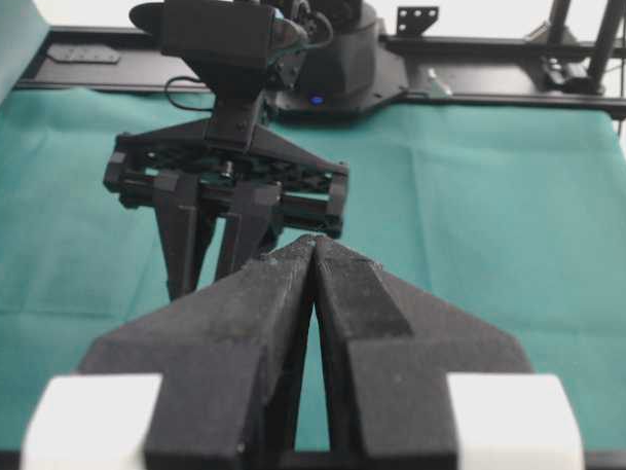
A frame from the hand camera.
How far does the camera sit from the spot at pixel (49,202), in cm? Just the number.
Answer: 58.2
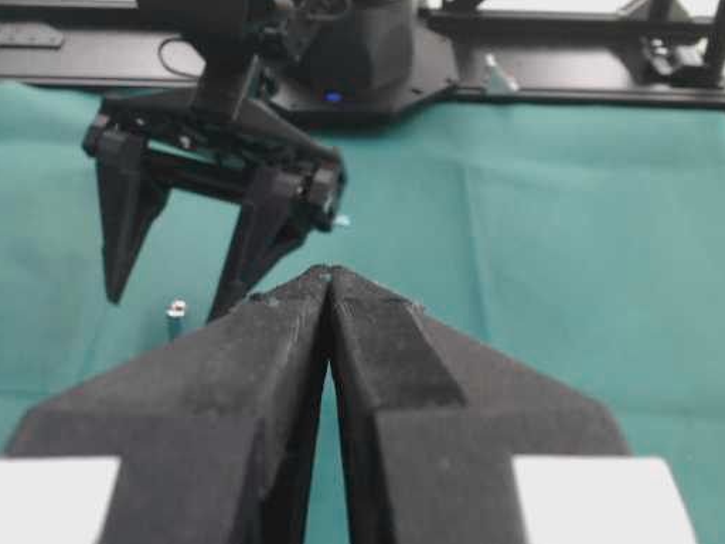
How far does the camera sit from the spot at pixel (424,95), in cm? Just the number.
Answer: 74.9
